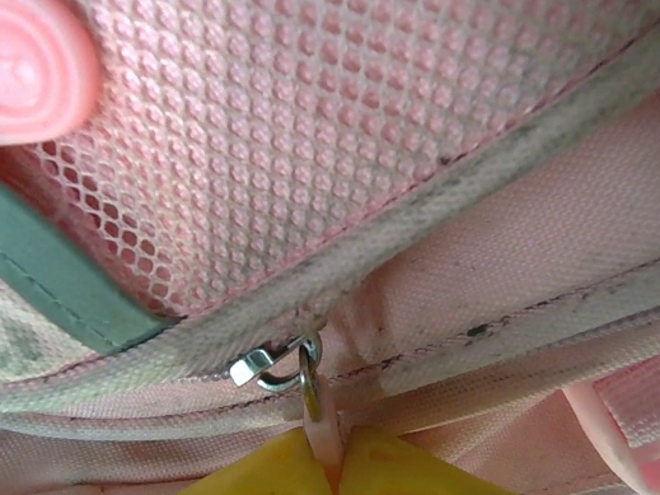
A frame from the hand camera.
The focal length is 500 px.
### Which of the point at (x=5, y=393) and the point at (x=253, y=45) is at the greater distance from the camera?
The point at (x=5, y=393) is more distant.

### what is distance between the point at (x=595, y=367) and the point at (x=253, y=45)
I get 7.4 centimetres.

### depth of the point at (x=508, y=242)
Approximately 8.0 centimetres.

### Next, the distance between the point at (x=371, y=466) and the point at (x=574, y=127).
Straight line: 5.4 centimetres.

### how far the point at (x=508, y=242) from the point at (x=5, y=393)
My estimate is 9.1 centimetres.

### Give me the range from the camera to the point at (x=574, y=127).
Estimated at 6.4 centimetres.

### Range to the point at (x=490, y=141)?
The point at (x=490, y=141) sits about 6.8 centimetres away.

